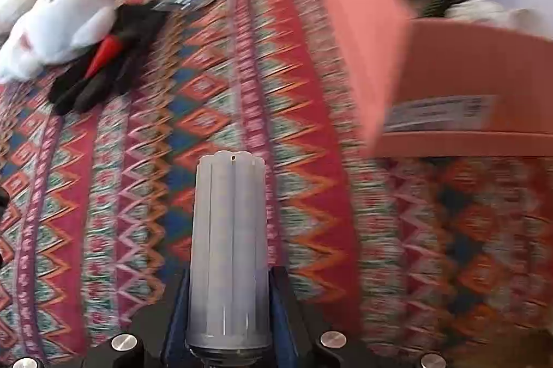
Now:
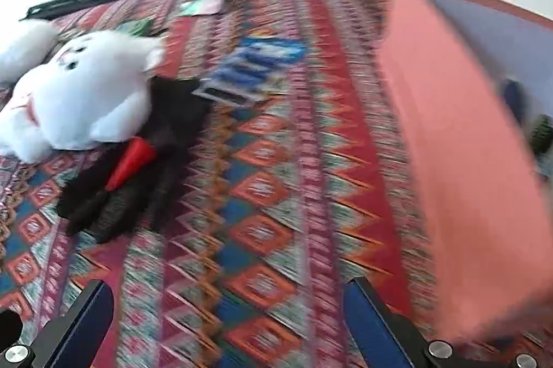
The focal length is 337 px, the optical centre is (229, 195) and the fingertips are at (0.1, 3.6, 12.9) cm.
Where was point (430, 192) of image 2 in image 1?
[344, 41]
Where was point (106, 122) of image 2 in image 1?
[83, 31]
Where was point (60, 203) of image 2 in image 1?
[50, 96]
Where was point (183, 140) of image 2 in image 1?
[144, 38]
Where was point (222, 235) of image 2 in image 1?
[172, 93]
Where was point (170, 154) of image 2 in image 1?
[133, 46]
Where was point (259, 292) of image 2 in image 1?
[201, 125]
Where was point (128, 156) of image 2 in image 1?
[100, 50]
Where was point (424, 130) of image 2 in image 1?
[340, 2]
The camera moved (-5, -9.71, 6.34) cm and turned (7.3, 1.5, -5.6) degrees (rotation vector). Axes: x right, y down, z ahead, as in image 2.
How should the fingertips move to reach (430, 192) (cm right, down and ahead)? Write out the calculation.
Match in image 1: (344, 41)
Lens distortion: too large to triangulate
Estimated depth ≈ 24.1 cm
Right of the camera ≈ 16.5 cm
Down from the camera ≈ -0.2 cm
Offset = (right, down, depth) − fingertips = (16.5, -0.2, 24.1) − (0.1, 3.6, 12.9) = (16.4, -3.8, 11.2) cm
If I closed now, would that point be between the fingertips? no
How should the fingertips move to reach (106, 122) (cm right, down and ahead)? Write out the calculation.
Match in image 1: (83, 31)
Lens distortion: too large to triangulate
Estimated depth ≈ 30.4 cm
Right of the camera ≈ -11.8 cm
Down from the camera ≈ -7.0 cm
Offset = (right, down, depth) − fingertips = (-11.8, -7.0, 30.4) − (0.1, 3.6, 12.9) = (-11.9, -10.6, 17.5) cm
If I closed now, would that point be between the fingertips? no
